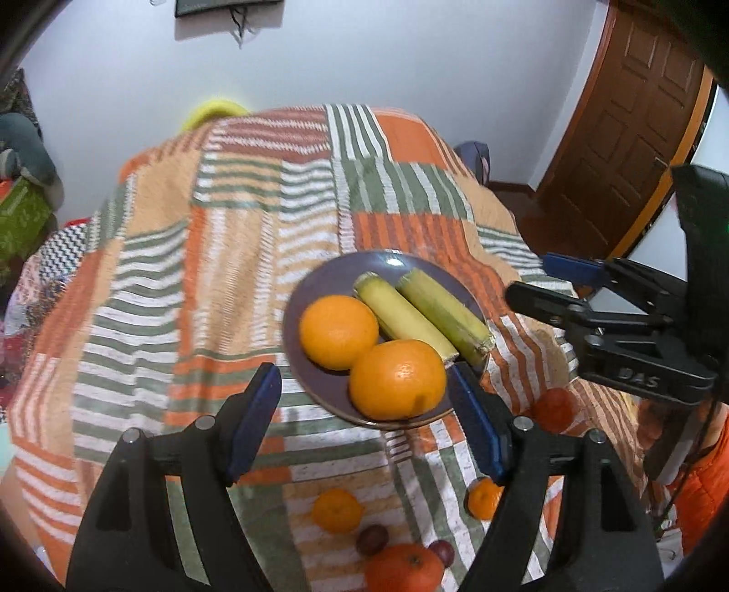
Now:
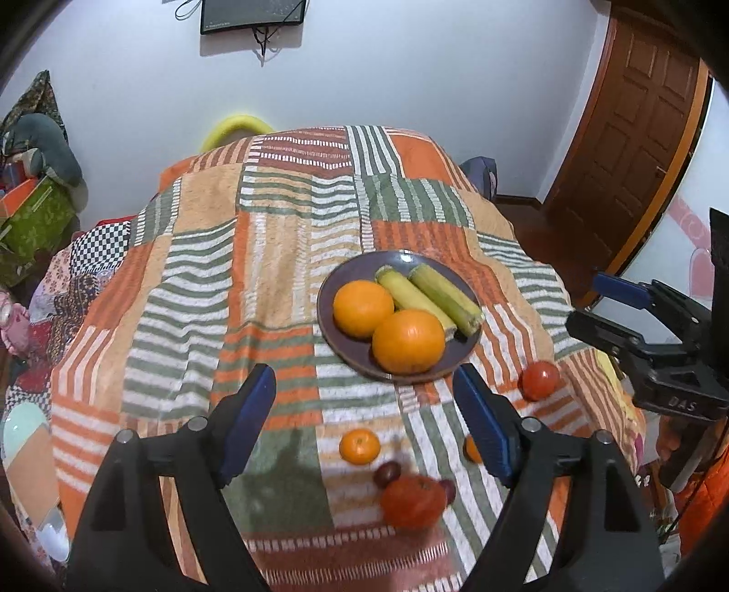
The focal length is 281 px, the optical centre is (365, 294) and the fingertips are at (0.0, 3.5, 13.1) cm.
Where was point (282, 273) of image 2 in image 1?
[241, 284]
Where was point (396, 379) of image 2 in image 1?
[381, 425]
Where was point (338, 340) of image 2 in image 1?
[307, 375]
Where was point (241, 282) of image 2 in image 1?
[192, 296]
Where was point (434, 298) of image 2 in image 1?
[430, 315]
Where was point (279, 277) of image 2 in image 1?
[237, 289]
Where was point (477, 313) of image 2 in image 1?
[485, 335]
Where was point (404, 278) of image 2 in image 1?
[391, 289]
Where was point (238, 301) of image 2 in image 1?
[188, 322]
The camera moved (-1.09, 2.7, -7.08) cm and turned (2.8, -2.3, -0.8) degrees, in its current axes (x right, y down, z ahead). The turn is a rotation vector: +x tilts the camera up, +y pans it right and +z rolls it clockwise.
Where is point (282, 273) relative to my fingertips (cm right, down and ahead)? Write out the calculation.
In image 1: (241, 284)
Lens distortion: too large to triangulate
Depth by eye ≈ 33.9 cm
Right of the camera ≈ -10.4 cm
Down from the camera ≈ -2.5 cm
Offset = (right, down, depth) - fingertips = (-10.4, -2.5, 33.9) - (0.0, 3.5, 13.1) = (-10.4, -6.0, 20.8) cm
Between the fingers? no
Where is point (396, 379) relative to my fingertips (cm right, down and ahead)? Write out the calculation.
In image 1: (381, 425)
Lens distortion: too large to triangulate
Depth by eye ≈ 25.6 cm
Right of the camera ≈ 2.9 cm
Down from the camera ≈ 8.0 cm
Offset = (right, down, depth) - fingertips = (2.9, 8.0, 25.6) - (0.0, 3.5, 13.1) = (2.9, 4.5, 12.5) cm
Between the fingers? no
